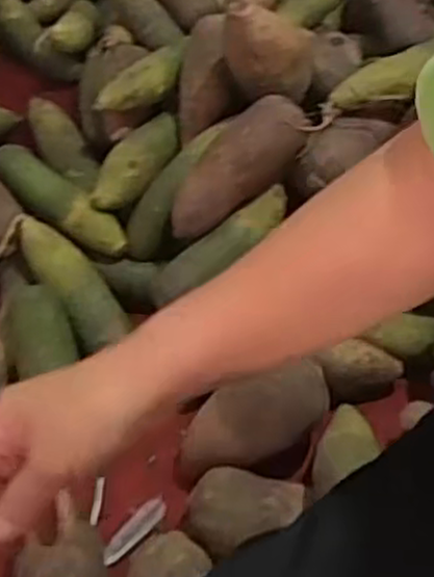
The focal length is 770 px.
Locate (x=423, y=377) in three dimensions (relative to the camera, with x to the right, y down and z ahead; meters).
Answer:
(0.213, 0.089, 0.819)

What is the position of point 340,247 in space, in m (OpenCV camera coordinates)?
(0.057, -0.019, 0.357)

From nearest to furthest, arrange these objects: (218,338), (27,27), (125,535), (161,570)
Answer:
(218,338) → (161,570) → (125,535) → (27,27)

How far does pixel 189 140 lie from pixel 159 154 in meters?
0.039

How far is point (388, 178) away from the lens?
0.348m

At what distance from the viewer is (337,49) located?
0.976 m

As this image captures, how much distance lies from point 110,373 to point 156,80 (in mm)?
576

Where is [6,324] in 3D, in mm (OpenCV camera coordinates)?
(-209, 33, 794)

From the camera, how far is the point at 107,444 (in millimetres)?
390

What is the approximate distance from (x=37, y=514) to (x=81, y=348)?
1.256 feet

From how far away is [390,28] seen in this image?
106.8cm

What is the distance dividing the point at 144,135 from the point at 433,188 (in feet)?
1.876

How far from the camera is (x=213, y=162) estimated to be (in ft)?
2.575

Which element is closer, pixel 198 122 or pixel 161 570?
pixel 161 570

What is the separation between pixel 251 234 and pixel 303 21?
1.098 ft

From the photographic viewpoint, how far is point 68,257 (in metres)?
0.805

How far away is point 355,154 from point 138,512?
40.6 centimetres

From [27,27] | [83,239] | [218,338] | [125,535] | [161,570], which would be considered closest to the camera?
[218,338]

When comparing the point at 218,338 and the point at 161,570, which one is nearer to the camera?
the point at 218,338

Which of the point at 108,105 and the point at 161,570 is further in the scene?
the point at 108,105

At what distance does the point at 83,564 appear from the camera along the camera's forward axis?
2.165 ft

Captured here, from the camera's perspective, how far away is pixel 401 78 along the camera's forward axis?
0.808m

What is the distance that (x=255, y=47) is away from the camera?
782 mm
